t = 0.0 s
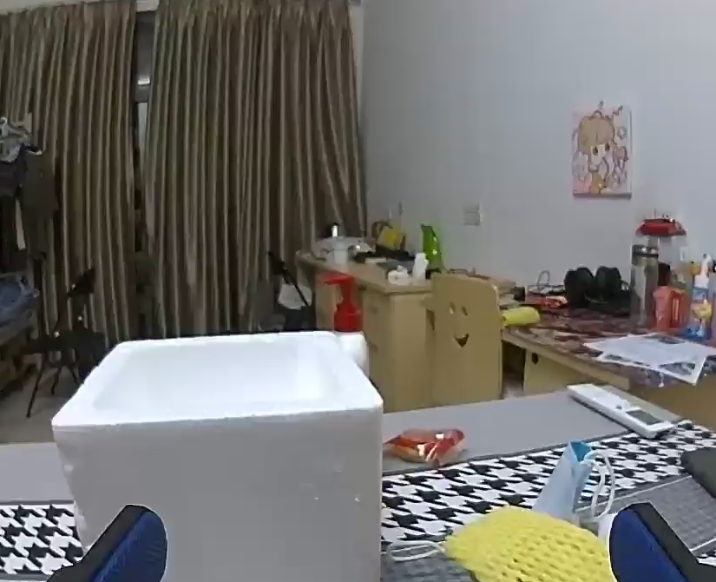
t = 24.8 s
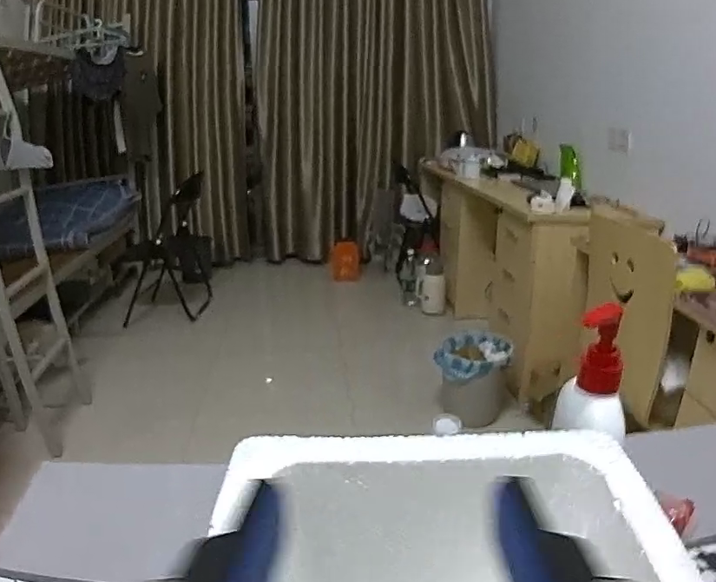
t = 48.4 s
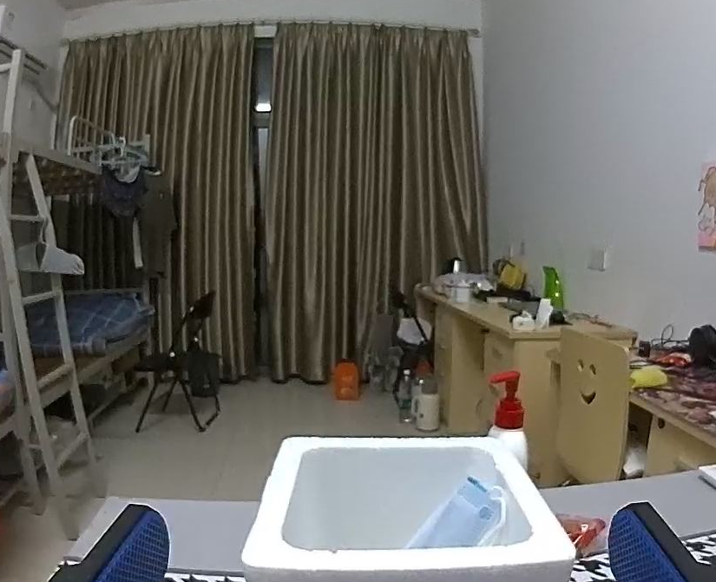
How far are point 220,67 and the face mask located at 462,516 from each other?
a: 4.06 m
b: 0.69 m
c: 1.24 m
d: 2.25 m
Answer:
a
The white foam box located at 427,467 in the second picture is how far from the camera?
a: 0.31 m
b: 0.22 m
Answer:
b
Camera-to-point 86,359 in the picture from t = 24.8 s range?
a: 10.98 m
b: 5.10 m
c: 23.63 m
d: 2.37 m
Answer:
d
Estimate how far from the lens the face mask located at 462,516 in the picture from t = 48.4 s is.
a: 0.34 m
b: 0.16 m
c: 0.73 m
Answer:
a
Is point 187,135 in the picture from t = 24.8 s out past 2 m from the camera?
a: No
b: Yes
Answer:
b
